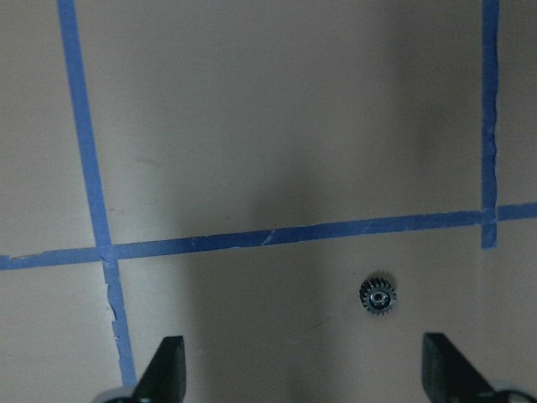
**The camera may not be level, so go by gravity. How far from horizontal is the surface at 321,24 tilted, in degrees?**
0

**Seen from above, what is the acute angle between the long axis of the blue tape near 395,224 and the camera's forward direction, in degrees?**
82

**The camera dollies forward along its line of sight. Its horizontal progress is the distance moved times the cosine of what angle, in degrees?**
80

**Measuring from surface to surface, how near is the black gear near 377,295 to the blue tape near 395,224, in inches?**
1.1

